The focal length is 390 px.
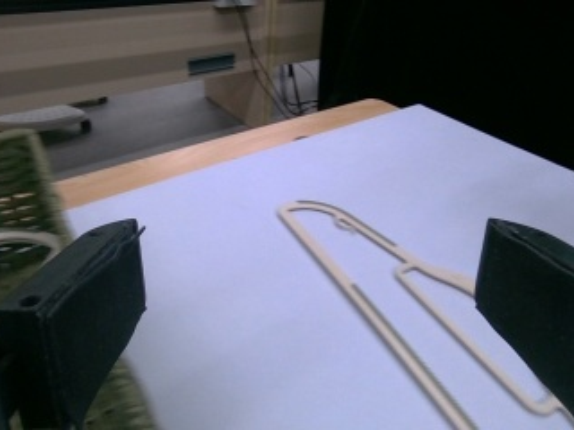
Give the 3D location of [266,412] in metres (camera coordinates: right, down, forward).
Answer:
(-0.014, 0.133, 0.260)

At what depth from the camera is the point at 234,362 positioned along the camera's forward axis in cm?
28.7

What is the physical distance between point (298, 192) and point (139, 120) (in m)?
1.687

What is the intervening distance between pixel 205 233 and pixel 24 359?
1.121ft

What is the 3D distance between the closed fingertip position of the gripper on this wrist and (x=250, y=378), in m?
0.200

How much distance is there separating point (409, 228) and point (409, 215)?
23 millimetres

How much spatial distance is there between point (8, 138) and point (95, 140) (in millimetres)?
1599

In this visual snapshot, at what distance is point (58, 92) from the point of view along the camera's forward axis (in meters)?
1.268

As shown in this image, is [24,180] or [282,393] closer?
[282,393]

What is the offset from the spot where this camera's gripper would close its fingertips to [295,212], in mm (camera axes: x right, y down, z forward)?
(4, -10, 324)

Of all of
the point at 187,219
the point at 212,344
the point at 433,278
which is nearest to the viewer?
the point at 212,344

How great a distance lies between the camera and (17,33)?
1118 mm

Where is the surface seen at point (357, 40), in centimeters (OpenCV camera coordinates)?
(22.1, -54.7, 122.4)

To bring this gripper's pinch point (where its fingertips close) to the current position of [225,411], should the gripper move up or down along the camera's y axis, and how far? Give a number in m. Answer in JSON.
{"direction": "down", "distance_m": 0.124}

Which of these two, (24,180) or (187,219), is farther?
(187,219)

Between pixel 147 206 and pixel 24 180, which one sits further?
pixel 147 206

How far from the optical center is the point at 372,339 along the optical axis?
12.36 inches

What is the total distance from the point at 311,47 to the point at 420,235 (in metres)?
1.579

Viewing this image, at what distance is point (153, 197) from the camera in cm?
43.9

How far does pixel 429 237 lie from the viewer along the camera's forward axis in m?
0.422

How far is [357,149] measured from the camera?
56.8 cm

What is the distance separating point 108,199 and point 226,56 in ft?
4.297

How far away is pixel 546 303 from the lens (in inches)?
3.06

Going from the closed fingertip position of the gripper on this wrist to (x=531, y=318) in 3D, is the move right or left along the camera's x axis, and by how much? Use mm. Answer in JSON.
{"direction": "right", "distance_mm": 46}

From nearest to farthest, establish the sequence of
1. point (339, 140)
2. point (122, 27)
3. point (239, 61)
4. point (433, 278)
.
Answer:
point (433, 278) < point (339, 140) < point (122, 27) < point (239, 61)

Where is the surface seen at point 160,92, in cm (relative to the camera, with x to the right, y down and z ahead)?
(-72.9, -70.8, 220.7)

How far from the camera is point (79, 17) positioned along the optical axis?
1194mm
